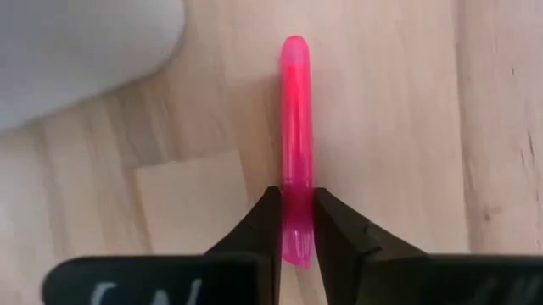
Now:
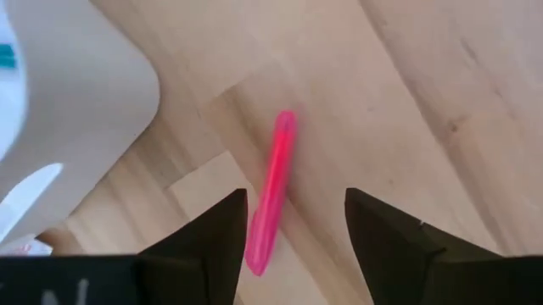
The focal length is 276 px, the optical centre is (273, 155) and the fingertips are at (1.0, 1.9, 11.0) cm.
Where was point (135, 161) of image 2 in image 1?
[99, 114]
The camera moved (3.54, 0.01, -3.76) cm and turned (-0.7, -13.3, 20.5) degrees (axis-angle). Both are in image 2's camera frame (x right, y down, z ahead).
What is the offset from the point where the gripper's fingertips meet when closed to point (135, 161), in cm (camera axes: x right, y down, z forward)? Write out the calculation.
Match in image 1: (99, 114)
Lens distortion: small
Without the rotation = (99, 114) rotated by (0.7, 13.3, -20.5) degrees = (174, 161)
Disparity in x = 174 − 135 = 39 px
Pixels from centre = 174 − 273 = -99 px
Depth = (focal length × move right − pixels from centre × move ahead) / disparity = (276 × 3.54 − (-99) × (-3.76)) / 39 = (977.04 − 372.24) / 39 = 604.8 / 39 = 15.5 cm
Right of the camera = (x − centre x) × depth / focal length = (135 − 273) × 15.5 / 276 = -7.8 cm
Down from the camera = (y − centre y) × depth / focal length = (161 − 155) × 15.5 / 276 = 0.3 cm
From the fingertips = (right, down, depth) − fingertips = (-7.8, 0.3, 15.5) − (1.0, 1.9, 11.0) = (-8.8, -1.6, 4.5) cm
Would the fingertips close on that exact spot? no
